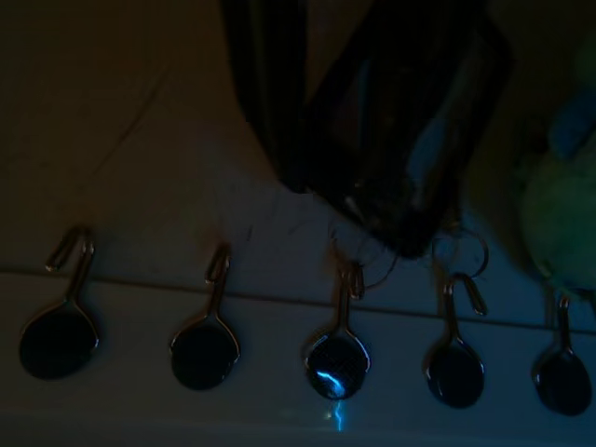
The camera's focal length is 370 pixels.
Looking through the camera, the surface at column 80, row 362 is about 11 cm away.
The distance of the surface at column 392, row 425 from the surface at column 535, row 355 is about 6 cm.
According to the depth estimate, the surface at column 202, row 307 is 12 cm from the camera.
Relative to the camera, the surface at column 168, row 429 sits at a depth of 11 cm.
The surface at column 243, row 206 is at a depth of 12 cm.
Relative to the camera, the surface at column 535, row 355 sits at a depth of 13 cm.
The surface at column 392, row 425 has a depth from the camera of 12 cm.
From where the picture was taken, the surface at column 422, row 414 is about 12 cm away.
